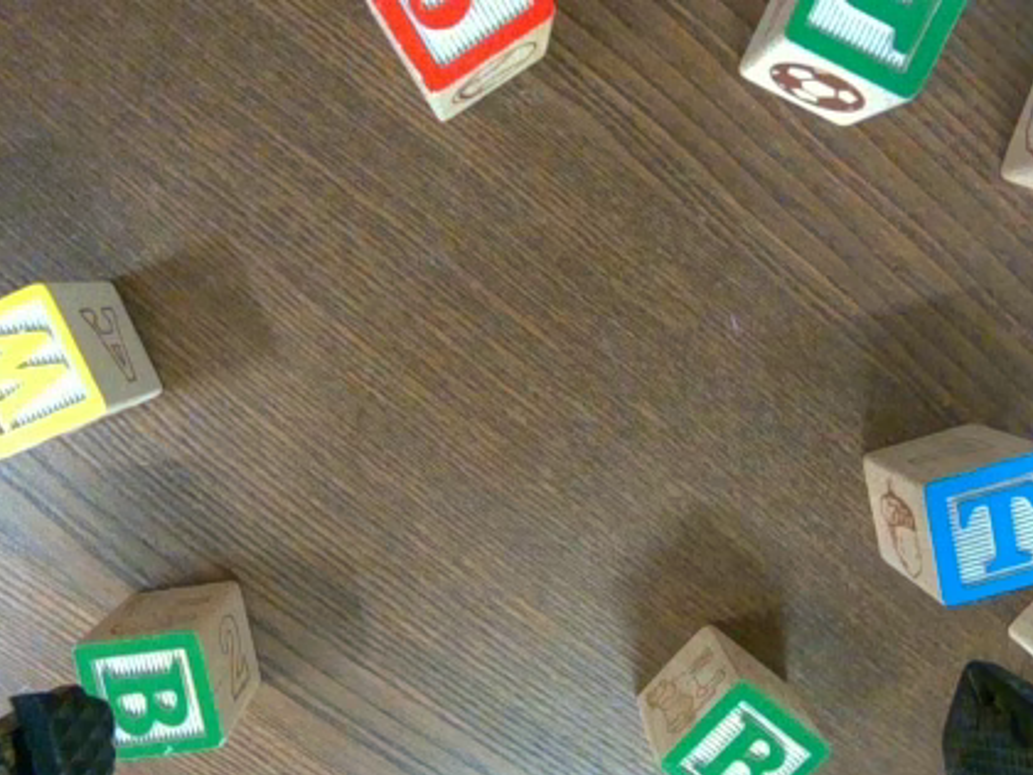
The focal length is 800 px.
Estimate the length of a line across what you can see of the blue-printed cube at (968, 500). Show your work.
Actual span: about 4.1 cm
Edge pixels: (955, 430), (988, 596)
Span in pixels = sqrt((988 - 955)^2 + (596 - 430)^2) = 169 px
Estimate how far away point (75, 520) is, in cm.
20.7
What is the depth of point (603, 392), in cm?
20.1
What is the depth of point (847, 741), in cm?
22.1
